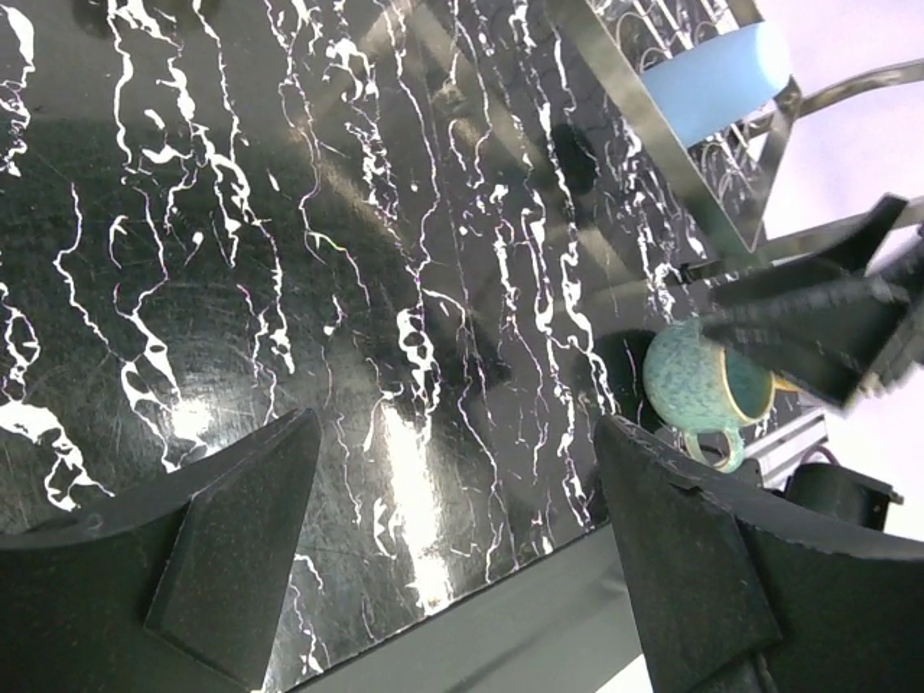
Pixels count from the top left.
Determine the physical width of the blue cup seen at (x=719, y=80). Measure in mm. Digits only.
66
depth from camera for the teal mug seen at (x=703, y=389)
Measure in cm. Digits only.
47.3
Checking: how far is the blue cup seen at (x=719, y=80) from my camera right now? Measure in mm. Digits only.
443
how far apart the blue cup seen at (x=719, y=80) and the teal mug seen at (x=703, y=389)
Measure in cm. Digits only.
24.9
